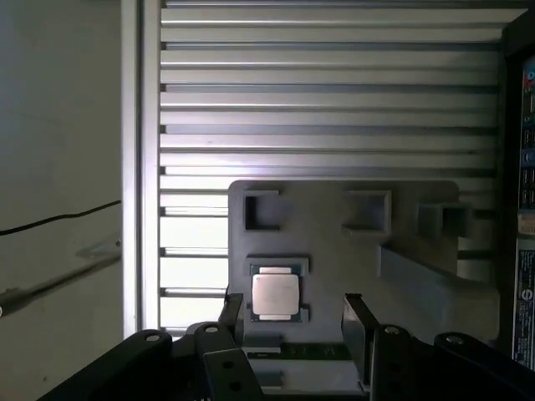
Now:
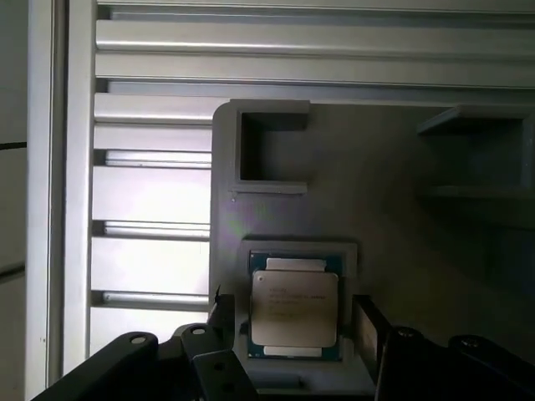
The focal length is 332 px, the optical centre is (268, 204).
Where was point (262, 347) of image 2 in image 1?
[258, 315]
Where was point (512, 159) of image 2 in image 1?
[383, 215]
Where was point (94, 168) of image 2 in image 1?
[161, 218]
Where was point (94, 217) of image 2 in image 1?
[161, 246]
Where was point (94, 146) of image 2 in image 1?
[160, 205]
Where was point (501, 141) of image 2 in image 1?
[380, 205]
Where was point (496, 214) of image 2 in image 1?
[387, 239]
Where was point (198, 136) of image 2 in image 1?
[220, 197]
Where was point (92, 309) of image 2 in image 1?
[161, 298]
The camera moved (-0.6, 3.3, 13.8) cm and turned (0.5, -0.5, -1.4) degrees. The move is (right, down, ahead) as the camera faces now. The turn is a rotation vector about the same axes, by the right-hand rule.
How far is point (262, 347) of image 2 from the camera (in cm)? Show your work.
Match in image 1: (258, 315)
Lens distortion: small
Corrected for the turn = (258, 315) rotated by (-0.5, 0.5, 1.4) degrees = (258, 318)
Shift in y = 318 - 347 = -29 px
Pixels from centre = 318 - 204 = 114 px
Depth = (focal length · move down - pixels from centre · move ahead) / shift = (332 · 3.3 - 114 · 13.8) / (-29) = (1095.6 - 1573.2) / (-29) = -477.6 / (-29) = 16.5 cm
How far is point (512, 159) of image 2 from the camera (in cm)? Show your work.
Match in image 1: (383, 215)
Lens distortion: small
Corrected for the turn = (383, 215) rotated by (-0.5, 0.5, 1.4) degrees = (386, 221)
Shift in x = 386 - 512 = -126 px
Pixels from centre = 386 - 268 = 118 px
Depth = (focal length · move right - pixels from centre · move ahead) / shift = (332 · (-0.6) - 118 · 13.8) / (-126) = (-199.2 - 1628.4) / (-126) = -1827.6 / (-126) = 14.5 cm
